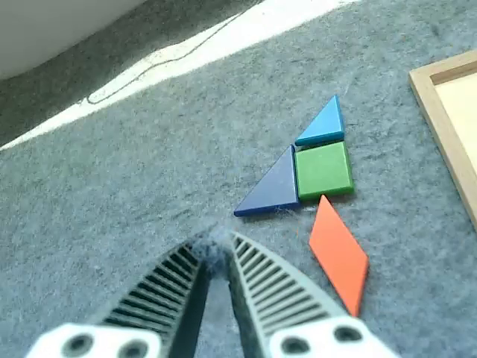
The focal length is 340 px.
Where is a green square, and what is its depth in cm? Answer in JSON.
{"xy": [323, 169], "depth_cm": 22.0}
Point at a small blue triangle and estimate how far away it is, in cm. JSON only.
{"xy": [276, 192], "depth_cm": 22.8}
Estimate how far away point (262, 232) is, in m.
0.23
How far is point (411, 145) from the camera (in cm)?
21.4
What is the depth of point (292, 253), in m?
0.22
